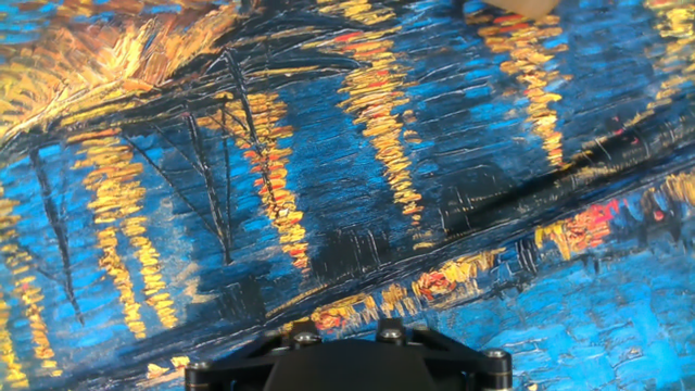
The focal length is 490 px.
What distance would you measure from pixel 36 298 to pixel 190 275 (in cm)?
14.3

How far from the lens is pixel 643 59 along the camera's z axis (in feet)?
1.467

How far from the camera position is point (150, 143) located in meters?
0.450

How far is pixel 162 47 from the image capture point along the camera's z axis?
45.1 cm

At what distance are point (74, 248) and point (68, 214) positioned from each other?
0.102 feet

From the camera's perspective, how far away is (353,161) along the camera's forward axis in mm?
449

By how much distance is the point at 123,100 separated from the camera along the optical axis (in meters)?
0.451

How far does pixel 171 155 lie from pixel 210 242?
0.087 m

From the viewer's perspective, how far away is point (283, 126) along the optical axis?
1.470 ft

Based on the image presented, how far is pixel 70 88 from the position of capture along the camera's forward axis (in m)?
0.450

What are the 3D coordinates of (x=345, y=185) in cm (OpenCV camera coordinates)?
(-0.6, -1.6, 44.8)

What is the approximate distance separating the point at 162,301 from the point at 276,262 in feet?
0.359

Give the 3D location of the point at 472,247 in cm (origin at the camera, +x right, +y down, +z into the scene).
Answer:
(10.9, 4.0, 44.0)

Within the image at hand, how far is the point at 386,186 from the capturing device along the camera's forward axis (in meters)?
0.448

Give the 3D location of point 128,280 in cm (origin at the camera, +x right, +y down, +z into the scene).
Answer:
(-20.3, 7.1, 44.8)

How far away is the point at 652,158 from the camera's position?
0.440 metres

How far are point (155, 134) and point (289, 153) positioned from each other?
124 mm

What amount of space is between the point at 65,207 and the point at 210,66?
18.4cm
